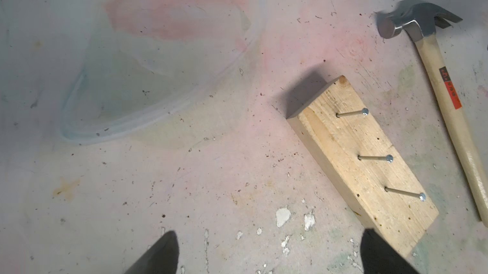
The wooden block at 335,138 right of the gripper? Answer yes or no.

Yes

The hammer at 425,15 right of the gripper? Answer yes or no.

Yes

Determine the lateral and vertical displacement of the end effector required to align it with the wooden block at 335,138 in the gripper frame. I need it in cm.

8cm to the right and 5cm down

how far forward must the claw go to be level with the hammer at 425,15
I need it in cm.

29cm

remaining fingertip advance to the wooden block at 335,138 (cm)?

14cm

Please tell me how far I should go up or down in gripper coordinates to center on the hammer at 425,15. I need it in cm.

6cm up

